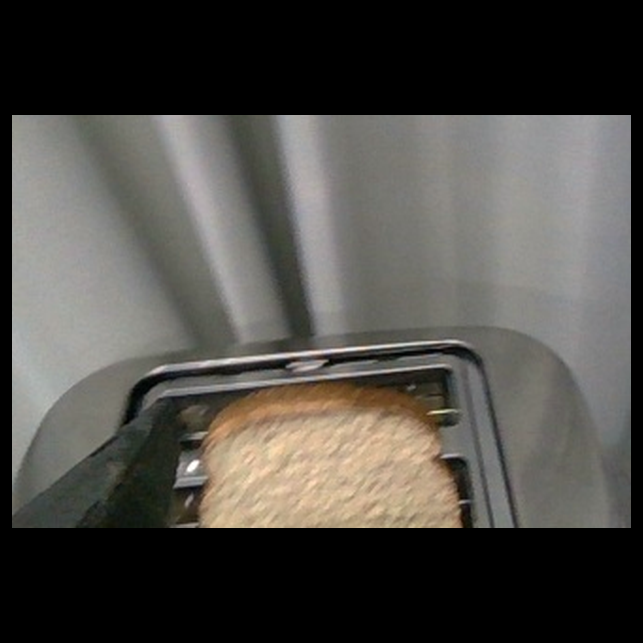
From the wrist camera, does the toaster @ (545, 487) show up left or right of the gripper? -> Right.
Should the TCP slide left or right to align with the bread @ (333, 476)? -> Left.
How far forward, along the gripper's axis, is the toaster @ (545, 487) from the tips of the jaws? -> 0.141 meters.
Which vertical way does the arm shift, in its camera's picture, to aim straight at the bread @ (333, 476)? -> Down.
